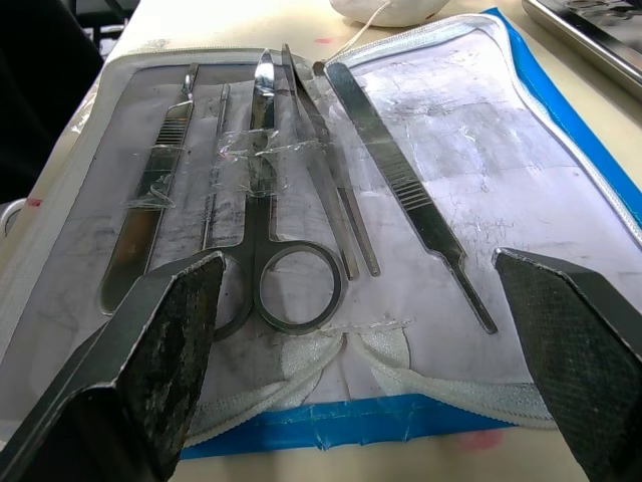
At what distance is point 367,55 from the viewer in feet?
0.581

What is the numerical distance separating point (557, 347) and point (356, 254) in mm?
50

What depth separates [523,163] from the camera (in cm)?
12.4

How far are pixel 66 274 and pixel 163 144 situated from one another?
0.058 metres

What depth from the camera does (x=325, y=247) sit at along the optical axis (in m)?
0.107

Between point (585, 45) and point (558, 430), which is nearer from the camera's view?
point (558, 430)

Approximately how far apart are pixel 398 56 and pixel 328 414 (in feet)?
0.511

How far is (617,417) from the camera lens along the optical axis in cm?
5.9

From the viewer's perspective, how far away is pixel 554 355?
7.4 centimetres

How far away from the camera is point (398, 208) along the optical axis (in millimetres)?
116

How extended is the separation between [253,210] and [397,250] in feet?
0.143

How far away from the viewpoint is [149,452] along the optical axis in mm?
62

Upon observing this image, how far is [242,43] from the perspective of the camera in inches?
8.32

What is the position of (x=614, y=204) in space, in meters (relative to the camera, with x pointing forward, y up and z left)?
(0.108, 0.010, -0.082)

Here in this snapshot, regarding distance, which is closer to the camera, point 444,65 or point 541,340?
point 541,340

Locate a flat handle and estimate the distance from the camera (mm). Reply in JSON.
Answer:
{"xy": [406, 186], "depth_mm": 120}

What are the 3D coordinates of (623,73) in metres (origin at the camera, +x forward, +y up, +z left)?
(0.153, 0.065, -0.119)
